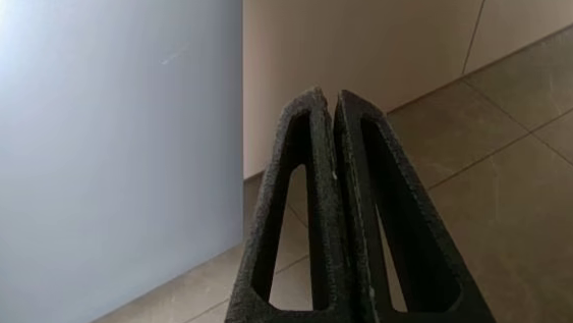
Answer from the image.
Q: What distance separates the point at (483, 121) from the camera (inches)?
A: Looks like 63.8 in.
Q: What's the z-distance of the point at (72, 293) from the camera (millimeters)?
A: 1073 mm from the camera.
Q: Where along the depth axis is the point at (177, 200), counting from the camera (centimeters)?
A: Its depth is about 108.5 cm.
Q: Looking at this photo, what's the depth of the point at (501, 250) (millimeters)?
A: The camera is 1361 mm from the point at (501, 250).
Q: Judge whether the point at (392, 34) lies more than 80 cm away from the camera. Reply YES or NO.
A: YES
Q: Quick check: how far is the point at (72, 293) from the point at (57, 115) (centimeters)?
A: roughly 37.0 cm
